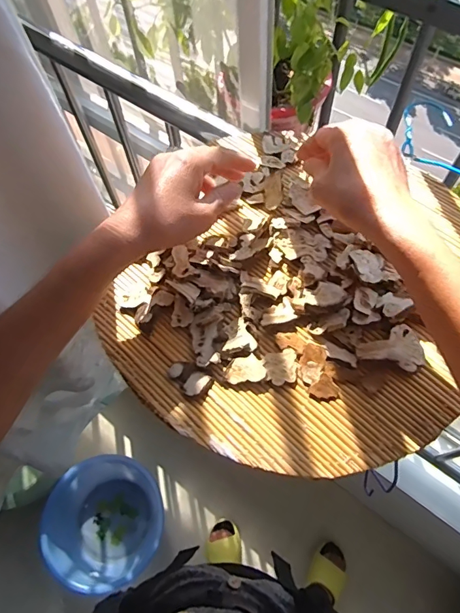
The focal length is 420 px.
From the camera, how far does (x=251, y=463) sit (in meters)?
0.316

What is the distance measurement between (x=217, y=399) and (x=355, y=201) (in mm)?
186

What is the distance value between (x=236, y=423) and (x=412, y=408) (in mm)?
141

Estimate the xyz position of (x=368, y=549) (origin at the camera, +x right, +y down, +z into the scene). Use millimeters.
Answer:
(542, 948, 1628)

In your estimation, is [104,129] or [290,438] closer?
[290,438]

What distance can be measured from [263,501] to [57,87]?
1331mm

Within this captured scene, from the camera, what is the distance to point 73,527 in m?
1.365

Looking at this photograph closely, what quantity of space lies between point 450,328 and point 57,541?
4.653ft

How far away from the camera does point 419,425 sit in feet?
1.069

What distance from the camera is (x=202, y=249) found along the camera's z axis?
41.0 centimetres

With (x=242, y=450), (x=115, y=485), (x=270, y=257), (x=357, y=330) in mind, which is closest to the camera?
(x=242, y=450)

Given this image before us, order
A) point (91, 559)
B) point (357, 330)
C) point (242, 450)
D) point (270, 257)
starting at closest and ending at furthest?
point (242, 450)
point (357, 330)
point (270, 257)
point (91, 559)

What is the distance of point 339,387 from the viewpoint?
0.340 meters

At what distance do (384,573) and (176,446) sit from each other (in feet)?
2.968

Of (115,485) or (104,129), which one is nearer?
(104,129)

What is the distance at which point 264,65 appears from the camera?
1.540 feet

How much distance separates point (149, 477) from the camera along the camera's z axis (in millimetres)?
1430

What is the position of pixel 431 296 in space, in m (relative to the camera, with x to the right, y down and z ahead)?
(0.131, -0.007, 0.271)

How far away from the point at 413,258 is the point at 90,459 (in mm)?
1411

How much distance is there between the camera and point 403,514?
156.0 centimetres

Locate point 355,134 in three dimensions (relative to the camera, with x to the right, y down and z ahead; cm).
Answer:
(9.4, -13.0, 31.4)

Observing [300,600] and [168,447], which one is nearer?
[300,600]

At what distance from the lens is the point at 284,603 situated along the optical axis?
445mm
